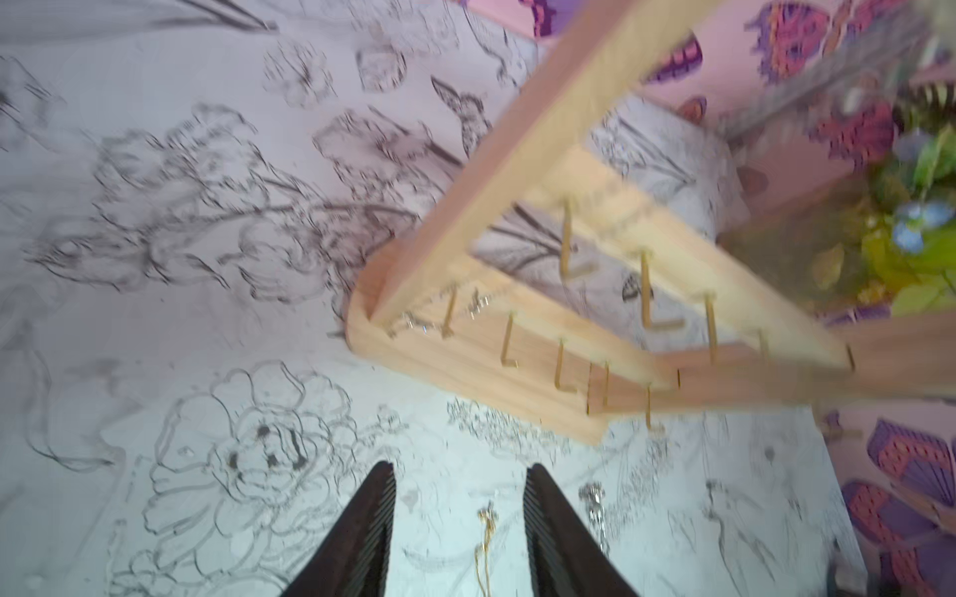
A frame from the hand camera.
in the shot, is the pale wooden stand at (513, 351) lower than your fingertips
No.
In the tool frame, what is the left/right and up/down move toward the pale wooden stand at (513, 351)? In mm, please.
43 mm right, 83 mm down.
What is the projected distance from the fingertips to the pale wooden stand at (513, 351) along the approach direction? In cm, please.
Approx. 17.2 cm.
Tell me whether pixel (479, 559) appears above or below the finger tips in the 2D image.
Below.
